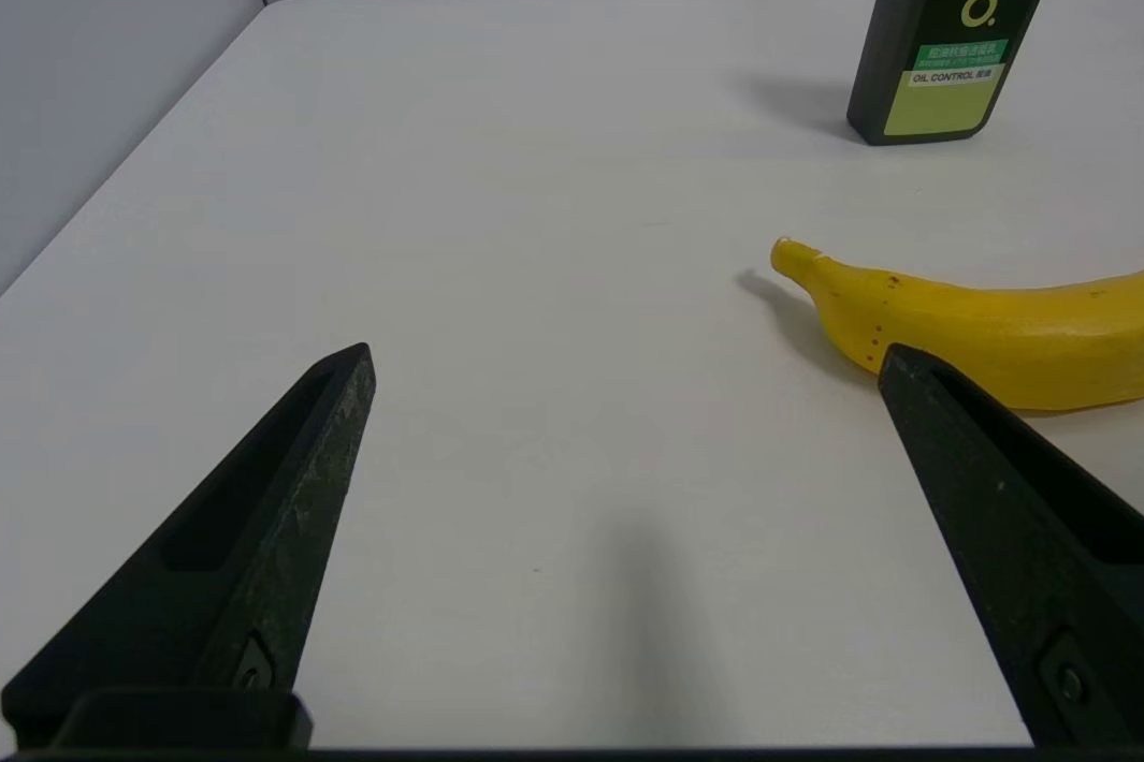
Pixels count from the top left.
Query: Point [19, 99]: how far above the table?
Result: 0.050 m.
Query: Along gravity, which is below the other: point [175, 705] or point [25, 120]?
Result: Point [25, 120].
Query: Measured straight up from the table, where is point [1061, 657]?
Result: 0.095 m.
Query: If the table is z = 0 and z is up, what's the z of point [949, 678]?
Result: 0.000 m.
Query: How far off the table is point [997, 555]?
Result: 0.092 m.
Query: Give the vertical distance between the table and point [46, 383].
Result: 0.000 m.
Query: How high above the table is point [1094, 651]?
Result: 0.101 m.
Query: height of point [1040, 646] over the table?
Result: 0.092 m.
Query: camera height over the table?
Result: 0.177 m.
